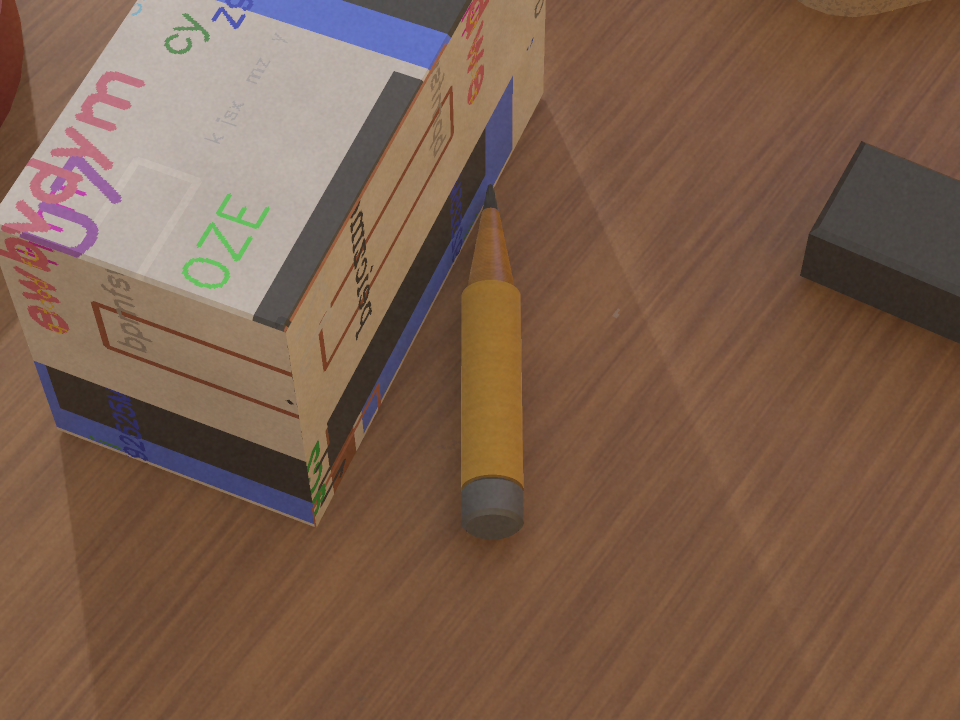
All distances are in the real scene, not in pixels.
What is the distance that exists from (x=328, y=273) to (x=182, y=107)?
0.151ft

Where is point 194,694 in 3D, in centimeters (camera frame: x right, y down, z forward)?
(-5.8, 6.7, 42.5)

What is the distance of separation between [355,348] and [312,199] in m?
0.042

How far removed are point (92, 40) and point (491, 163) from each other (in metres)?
0.109

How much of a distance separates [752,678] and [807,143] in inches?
5.44

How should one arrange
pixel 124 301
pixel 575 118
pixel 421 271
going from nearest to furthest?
pixel 124 301 → pixel 421 271 → pixel 575 118

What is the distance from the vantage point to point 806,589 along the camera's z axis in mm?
436

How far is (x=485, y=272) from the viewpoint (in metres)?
0.465

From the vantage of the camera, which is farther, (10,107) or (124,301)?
(10,107)

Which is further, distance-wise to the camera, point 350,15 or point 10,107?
point 10,107

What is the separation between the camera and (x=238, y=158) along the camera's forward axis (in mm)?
400

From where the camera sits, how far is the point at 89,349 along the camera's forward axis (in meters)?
0.418

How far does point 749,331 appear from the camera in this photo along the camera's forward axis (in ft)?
1.543

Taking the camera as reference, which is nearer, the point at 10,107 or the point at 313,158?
the point at 313,158

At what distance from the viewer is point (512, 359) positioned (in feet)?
1.487

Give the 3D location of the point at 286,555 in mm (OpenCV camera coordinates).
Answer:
(-40, 41, 441)

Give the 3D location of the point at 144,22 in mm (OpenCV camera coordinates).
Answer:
(-67, -67, 419)

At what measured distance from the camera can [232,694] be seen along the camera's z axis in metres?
0.425

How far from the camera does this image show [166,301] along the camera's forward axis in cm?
38.9

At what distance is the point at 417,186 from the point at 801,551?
11.0 cm

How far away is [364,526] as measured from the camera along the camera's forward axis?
0.445 metres

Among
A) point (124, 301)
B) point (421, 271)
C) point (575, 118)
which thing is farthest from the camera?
point (575, 118)

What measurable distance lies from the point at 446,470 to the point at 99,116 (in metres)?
0.107
